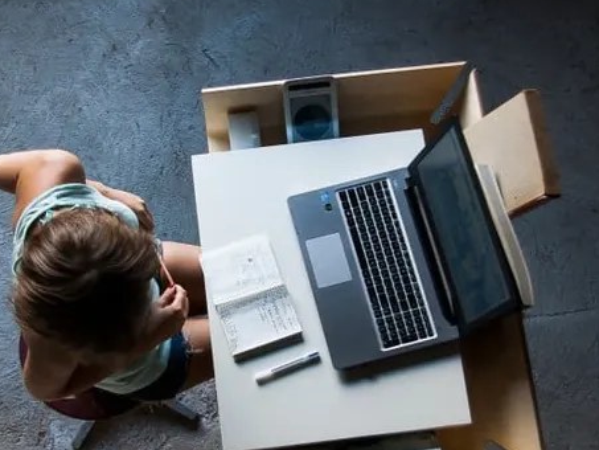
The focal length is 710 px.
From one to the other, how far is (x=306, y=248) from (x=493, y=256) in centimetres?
41

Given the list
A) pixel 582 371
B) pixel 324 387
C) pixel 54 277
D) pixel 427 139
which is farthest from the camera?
pixel 582 371

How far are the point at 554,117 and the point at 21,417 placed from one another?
1926 millimetres

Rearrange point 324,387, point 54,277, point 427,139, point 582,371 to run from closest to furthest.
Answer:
point 54,277, point 324,387, point 427,139, point 582,371

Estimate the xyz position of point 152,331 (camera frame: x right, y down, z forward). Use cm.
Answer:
(-28, 20, 132)

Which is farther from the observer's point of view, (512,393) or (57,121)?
(57,121)

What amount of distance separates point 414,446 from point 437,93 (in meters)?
0.80

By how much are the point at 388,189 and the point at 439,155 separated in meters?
0.18

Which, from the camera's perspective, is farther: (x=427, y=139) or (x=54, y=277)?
(x=427, y=139)

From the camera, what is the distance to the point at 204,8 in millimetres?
2443

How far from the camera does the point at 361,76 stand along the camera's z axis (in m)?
1.59

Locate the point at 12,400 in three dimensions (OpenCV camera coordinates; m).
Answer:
(-0.87, 0.53, 2.06)

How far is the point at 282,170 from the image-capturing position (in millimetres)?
1576

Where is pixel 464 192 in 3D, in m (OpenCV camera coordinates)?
(0.30, -0.06, 1.32)

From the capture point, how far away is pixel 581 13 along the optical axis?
97.6 inches

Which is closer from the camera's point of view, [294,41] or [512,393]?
[512,393]

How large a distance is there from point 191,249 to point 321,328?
44 centimetres

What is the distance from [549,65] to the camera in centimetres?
243

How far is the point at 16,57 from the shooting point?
2.37m

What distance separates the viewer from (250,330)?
1445 mm

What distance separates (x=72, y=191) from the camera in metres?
1.34

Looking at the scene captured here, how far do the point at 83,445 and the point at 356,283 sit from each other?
1.06 m

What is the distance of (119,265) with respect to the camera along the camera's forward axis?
44.0 inches
